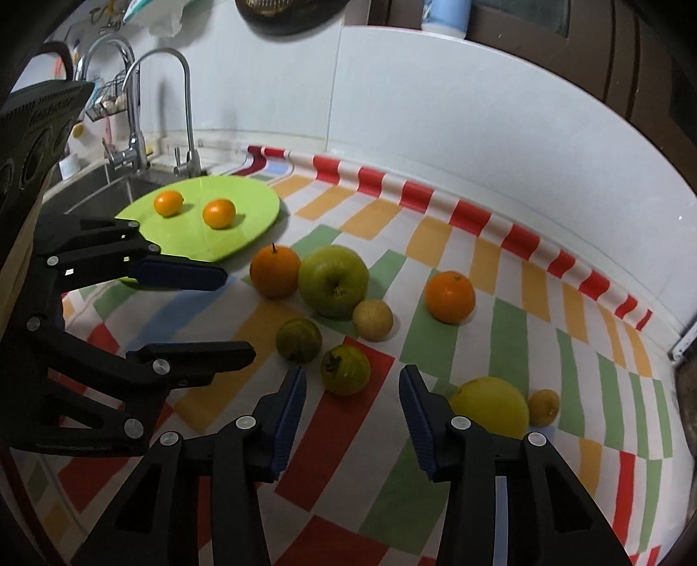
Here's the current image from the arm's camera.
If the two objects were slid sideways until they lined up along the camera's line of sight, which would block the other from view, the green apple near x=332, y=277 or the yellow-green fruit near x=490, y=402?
the yellow-green fruit
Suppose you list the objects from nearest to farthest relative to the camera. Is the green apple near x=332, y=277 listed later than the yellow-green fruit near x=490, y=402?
yes
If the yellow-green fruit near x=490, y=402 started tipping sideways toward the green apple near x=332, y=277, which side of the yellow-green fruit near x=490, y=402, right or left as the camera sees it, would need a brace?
left
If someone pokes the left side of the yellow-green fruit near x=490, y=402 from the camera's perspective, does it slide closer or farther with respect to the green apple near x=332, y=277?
farther
